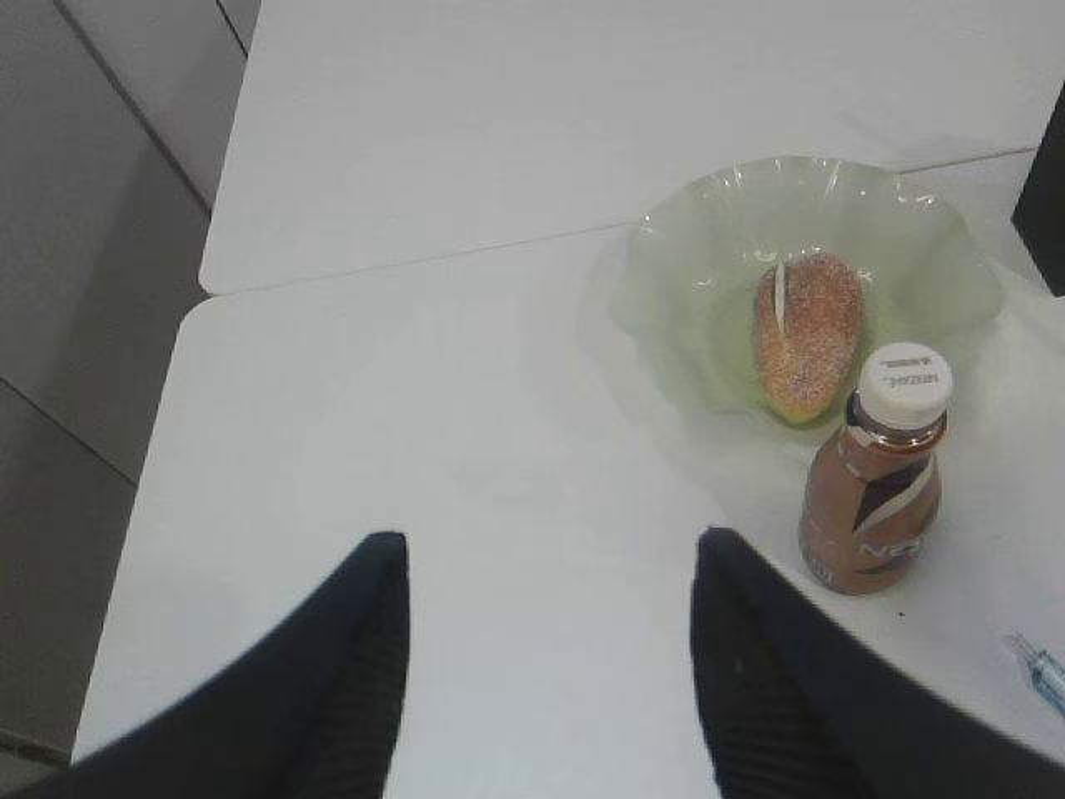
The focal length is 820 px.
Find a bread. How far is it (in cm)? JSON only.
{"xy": [807, 303], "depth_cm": 46.4}
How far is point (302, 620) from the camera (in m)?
0.091
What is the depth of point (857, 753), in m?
0.067
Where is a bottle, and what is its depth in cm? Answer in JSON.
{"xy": [871, 503], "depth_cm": 35.3}
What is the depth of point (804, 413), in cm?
46.2
